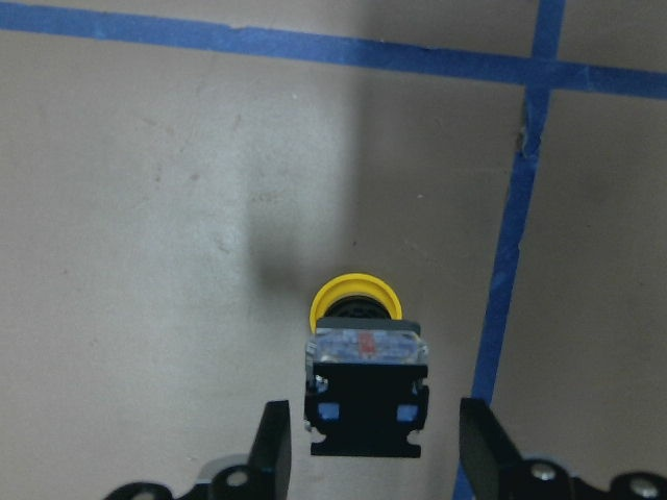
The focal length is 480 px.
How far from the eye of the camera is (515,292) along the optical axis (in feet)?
0.685

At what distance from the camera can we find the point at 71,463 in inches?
8.88

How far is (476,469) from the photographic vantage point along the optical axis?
13.7cm

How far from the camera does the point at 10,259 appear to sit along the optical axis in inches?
7.95

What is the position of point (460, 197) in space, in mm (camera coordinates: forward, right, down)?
(199, 51, -22)

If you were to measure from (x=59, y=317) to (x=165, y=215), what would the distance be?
0.217ft

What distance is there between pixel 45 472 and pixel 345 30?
0.783 feet

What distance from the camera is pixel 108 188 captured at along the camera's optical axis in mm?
195

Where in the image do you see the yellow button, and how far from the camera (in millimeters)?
(354, 303), 186 millimeters

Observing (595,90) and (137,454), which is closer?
(595,90)

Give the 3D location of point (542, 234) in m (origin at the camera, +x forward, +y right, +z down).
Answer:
(0.203, 0.086, -0.007)

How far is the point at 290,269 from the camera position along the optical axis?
0.672ft

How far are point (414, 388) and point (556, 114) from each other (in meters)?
0.126

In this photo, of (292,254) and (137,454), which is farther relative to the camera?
(137,454)

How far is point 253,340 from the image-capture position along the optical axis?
0.696 ft

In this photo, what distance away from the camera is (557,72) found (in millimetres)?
188

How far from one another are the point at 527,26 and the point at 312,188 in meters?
0.103

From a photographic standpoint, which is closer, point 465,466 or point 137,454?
point 465,466
